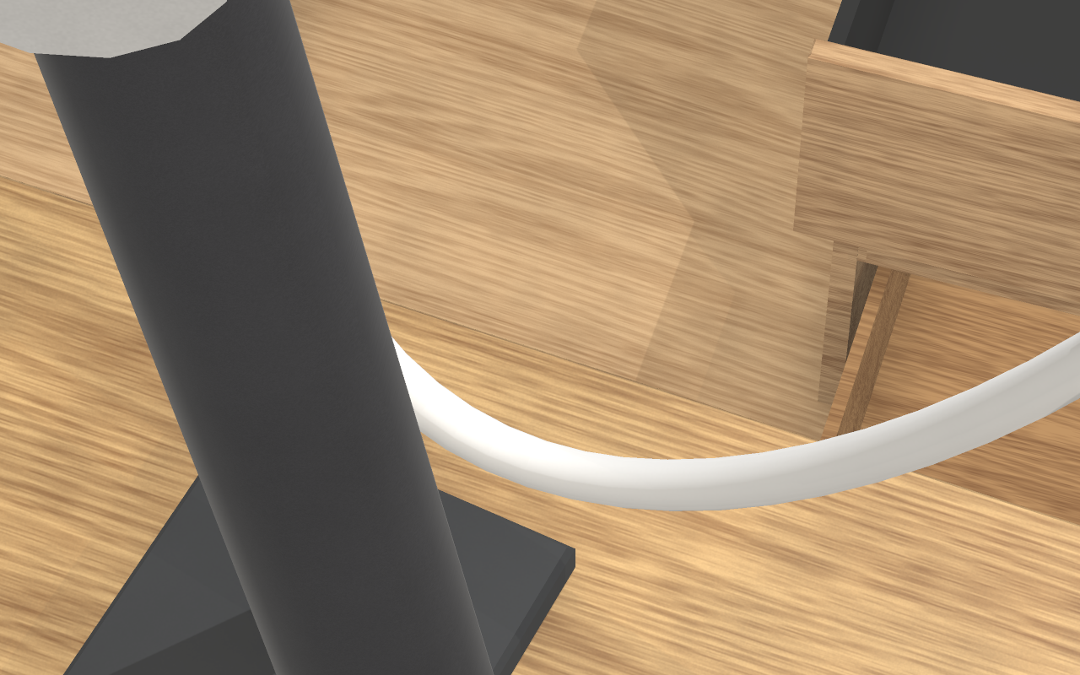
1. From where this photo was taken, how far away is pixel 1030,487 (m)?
Somewhere near 2.28 m.
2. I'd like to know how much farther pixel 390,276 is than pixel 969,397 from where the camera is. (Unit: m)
It's 1.46 m farther away.
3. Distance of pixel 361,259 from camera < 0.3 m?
no
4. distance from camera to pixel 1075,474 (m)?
2.29 m, roughly.
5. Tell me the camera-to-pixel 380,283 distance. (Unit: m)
Maybe 2.39 m.
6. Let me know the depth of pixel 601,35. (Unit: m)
I'd estimate 2.51 m.
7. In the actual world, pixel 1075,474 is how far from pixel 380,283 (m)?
Around 0.44 m, point to point.
